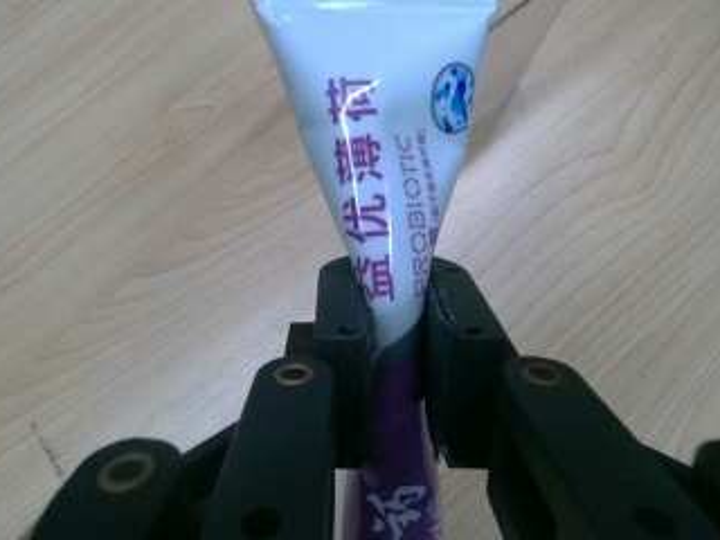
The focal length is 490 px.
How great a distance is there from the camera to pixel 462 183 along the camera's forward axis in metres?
0.248

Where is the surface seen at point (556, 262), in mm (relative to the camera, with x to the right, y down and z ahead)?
(94, -4, 237)

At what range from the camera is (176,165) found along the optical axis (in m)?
0.256

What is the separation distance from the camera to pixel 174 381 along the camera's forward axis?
23.1 centimetres

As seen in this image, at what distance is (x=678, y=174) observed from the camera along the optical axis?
24.4cm

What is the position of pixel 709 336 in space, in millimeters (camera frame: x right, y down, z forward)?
(159, 30, 227)

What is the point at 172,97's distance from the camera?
26.5cm

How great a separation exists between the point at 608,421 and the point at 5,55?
0.349m

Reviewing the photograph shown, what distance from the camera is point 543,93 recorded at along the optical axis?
0.843ft

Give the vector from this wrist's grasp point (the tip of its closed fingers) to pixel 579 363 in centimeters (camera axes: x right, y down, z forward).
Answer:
(9.5, 3.5, 11.3)

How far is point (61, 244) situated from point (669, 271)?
11.88 inches

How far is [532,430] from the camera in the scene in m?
0.062

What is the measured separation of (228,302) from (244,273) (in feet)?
0.054

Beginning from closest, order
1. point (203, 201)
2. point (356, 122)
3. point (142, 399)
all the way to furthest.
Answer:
point (356, 122), point (142, 399), point (203, 201)

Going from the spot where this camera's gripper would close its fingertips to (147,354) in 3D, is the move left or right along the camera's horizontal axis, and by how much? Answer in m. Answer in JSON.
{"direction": "left", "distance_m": 0.109}

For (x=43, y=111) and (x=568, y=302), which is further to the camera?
(x=43, y=111)

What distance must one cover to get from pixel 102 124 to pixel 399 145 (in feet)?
0.793

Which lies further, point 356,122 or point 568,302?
point 568,302

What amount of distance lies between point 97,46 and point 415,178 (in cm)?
27.4

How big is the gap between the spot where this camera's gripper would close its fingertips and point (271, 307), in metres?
0.133

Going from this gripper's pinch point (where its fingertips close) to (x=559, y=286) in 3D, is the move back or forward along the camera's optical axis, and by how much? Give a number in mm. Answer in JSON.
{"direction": "forward", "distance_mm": 121}

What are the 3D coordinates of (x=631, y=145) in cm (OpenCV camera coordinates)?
(13.5, -6.2, 24.8)

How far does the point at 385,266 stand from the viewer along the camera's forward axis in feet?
0.274

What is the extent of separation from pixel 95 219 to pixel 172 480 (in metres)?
0.235

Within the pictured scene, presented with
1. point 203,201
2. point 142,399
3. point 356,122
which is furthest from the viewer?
point 203,201

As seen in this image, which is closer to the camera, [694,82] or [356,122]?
[356,122]

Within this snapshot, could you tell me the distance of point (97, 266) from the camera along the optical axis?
9.64 inches
